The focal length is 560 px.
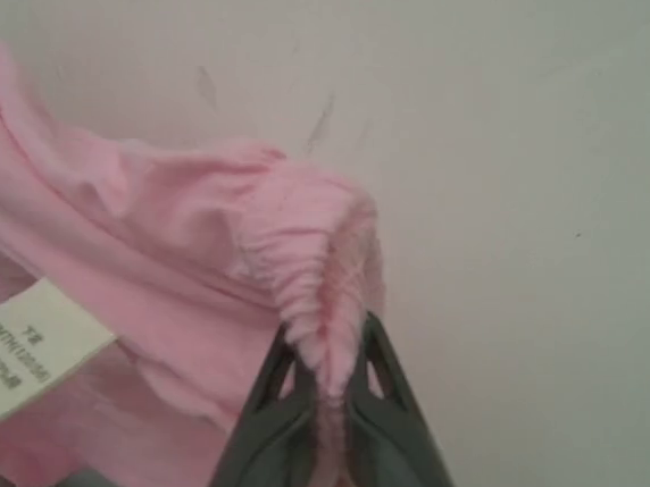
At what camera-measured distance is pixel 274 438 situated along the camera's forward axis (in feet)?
0.240

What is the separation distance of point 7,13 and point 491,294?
0.279 m

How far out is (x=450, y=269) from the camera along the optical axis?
0.230m

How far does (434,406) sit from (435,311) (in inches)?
1.94

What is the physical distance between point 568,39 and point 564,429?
0.505ft

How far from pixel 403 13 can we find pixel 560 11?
0.054 metres

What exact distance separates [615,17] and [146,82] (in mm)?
199

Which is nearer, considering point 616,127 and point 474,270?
point 616,127

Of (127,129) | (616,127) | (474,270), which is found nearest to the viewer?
(616,127)

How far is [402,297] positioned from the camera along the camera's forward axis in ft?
0.803

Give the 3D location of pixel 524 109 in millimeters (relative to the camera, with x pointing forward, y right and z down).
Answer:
(197, 70, -47)

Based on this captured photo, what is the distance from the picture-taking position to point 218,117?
0.257 metres

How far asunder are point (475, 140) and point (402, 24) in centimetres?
5.0

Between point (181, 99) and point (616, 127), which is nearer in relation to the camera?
point (616, 127)

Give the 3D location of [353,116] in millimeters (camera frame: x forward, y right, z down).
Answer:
(227, 12, -51)

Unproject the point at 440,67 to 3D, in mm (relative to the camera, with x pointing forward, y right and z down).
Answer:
(206, 42, -65)

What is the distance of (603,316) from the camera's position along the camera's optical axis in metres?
0.208

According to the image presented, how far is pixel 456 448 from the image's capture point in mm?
259

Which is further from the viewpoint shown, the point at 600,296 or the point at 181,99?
the point at 181,99

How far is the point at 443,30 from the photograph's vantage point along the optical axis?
201mm

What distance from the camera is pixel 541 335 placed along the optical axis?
22.1cm

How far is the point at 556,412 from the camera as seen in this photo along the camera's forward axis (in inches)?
9.02

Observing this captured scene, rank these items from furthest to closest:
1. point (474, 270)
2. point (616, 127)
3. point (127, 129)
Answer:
point (127, 129)
point (474, 270)
point (616, 127)
